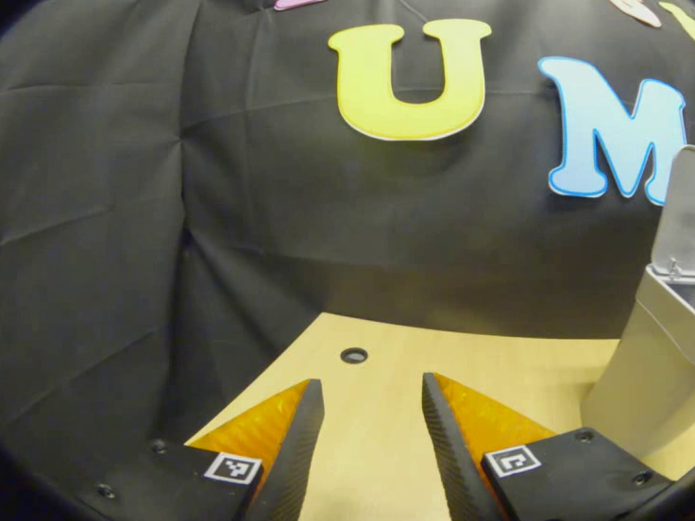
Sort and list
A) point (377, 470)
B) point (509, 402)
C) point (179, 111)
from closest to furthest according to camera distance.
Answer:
point (377, 470) → point (509, 402) → point (179, 111)

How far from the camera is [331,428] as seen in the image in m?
0.444

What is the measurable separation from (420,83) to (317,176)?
0.327 metres

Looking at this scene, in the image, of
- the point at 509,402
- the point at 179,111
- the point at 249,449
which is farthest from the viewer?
the point at 179,111

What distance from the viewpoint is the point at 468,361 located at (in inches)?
23.81

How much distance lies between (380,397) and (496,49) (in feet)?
2.689

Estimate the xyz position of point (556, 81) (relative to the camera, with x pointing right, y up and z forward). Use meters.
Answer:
(0.399, 0.392, 0.377)

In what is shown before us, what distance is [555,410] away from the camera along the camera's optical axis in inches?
15.98

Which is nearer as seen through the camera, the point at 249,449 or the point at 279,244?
the point at 249,449

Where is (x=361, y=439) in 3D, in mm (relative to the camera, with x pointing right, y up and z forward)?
(18, -336, 418)

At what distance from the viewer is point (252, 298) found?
0.861m

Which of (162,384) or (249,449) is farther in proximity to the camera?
(162,384)

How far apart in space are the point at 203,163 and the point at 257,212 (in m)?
0.264

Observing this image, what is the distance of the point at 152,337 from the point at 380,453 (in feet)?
2.475

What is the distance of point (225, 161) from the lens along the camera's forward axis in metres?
0.743

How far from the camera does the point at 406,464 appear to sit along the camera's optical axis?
357 millimetres

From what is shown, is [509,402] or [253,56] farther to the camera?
[253,56]

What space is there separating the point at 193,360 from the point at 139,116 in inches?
36.11

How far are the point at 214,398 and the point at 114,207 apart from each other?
35.33 inches

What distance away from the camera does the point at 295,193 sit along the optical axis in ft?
2.272

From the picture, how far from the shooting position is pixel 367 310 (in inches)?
29.20

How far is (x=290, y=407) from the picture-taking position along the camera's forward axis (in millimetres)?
115

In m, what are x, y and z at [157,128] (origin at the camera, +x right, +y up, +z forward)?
(-0.569, 0.430, 0.681)
